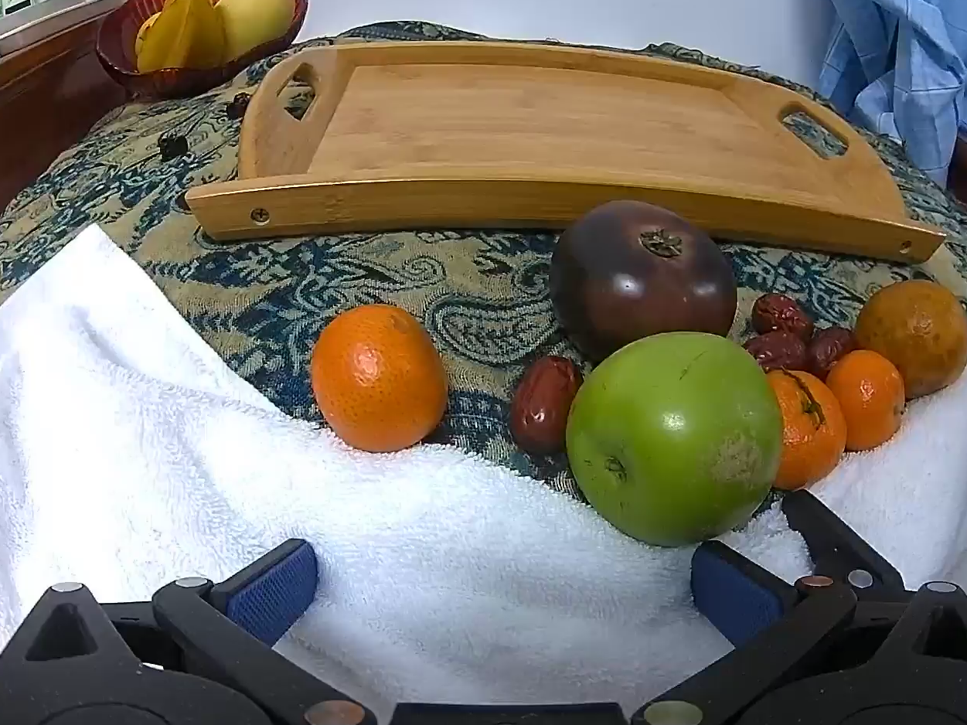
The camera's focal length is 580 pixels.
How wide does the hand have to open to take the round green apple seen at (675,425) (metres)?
0.057 m.
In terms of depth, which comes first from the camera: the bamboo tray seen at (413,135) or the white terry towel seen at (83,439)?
The white terry towel.
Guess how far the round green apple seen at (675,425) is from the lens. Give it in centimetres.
13.2 cm.
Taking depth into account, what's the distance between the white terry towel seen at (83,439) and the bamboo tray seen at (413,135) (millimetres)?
226 mm.
